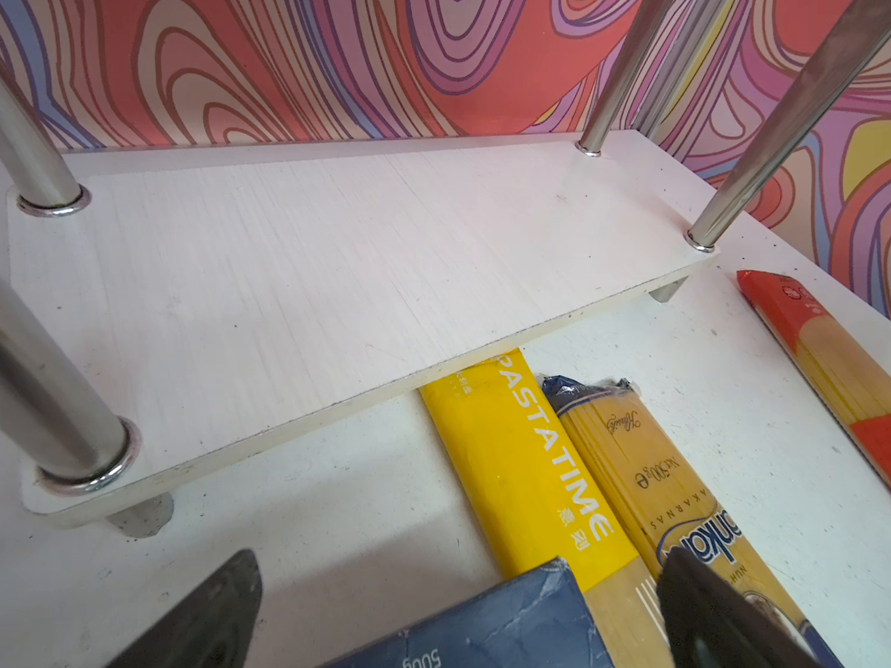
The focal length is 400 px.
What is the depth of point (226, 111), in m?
0.42
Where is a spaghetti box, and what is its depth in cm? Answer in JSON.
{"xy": [511, 651], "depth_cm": 14.2}
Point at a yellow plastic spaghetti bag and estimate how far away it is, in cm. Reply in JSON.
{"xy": [544, 512], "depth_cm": 22.4}
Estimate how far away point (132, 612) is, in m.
0.18
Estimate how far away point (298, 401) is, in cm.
18.9
